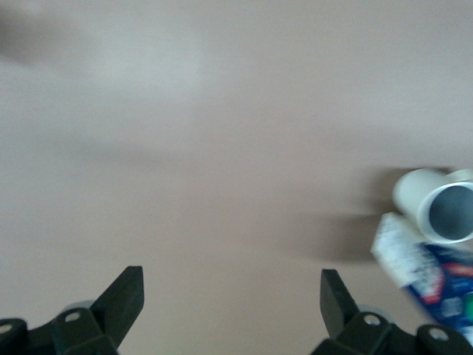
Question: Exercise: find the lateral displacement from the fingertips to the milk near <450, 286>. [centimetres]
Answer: 23.2 centimeters to the right

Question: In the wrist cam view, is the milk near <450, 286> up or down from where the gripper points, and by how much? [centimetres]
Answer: 8.1 centimeters down

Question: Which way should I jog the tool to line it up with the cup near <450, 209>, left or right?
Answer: right

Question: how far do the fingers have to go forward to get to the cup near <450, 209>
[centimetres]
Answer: 27.7 centimeters

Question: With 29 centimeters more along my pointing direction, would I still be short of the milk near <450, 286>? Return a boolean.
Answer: false

